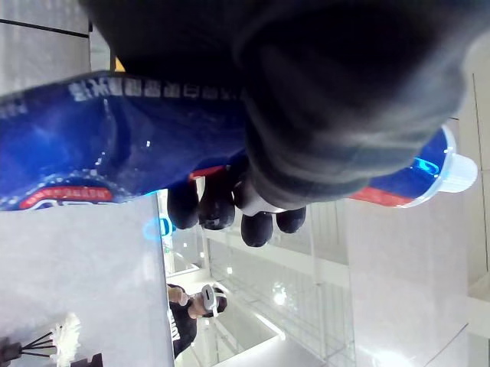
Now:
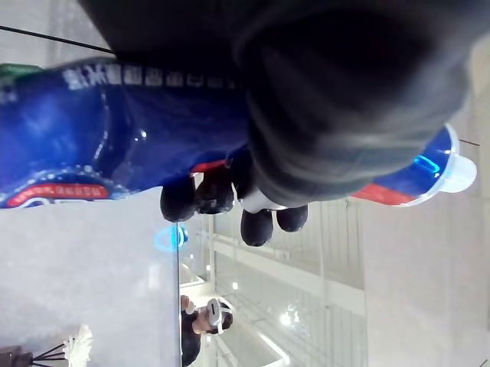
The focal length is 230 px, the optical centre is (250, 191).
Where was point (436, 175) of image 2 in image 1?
moved
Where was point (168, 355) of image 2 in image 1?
[160, 337]
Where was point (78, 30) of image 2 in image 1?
[40, 14]
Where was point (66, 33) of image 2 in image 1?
[27, 17]
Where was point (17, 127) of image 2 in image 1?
moved
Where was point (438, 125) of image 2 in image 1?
on the gripper
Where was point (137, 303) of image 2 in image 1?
[124, 290]
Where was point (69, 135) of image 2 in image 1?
moved
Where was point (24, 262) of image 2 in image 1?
[5, 255]
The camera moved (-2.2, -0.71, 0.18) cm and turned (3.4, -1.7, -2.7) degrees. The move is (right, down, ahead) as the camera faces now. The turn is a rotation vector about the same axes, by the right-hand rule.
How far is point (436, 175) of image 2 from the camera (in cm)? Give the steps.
Same point in image 1: it moved, so can't triangulate
Depth: about 12.6 cm
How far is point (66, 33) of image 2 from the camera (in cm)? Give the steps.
Same point in image 1: (27, 17)
Lens distortion: too large to triangulate
Depth: about 36.4 cm
